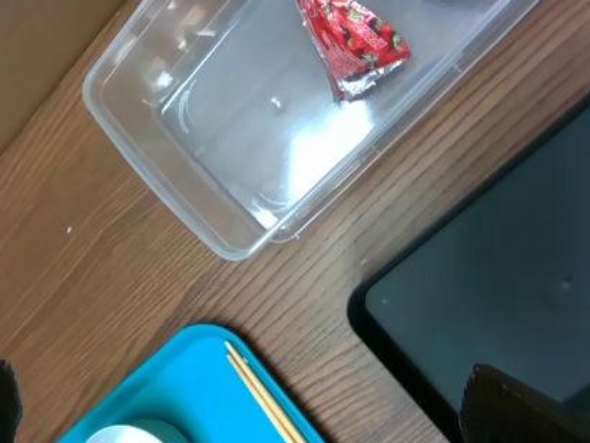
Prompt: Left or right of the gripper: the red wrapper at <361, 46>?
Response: Looks like right.

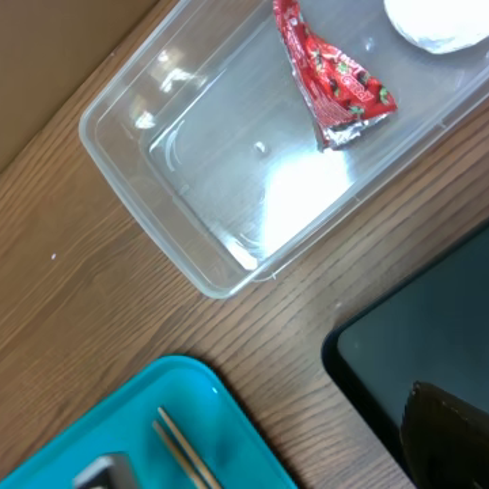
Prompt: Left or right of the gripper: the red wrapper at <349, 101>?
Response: Looks like right.

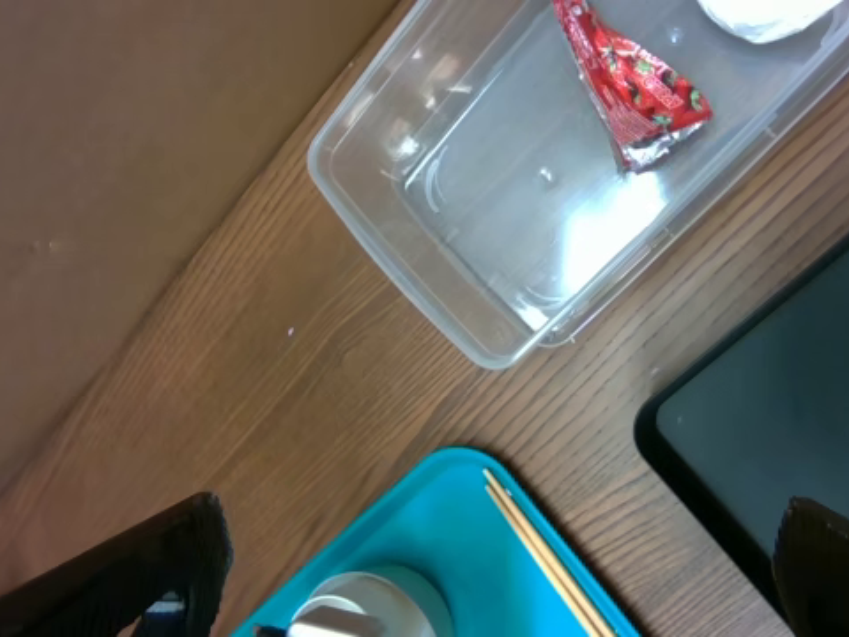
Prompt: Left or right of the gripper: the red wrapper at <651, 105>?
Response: Looks like right.

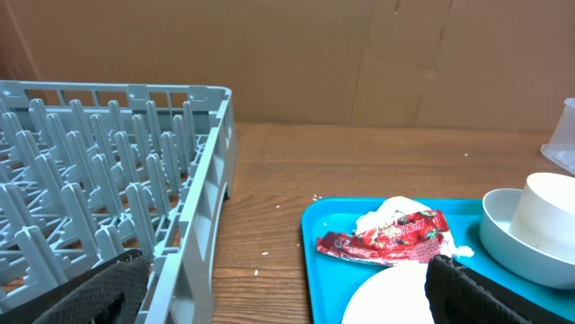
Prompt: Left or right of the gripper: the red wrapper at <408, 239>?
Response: Looks like right.

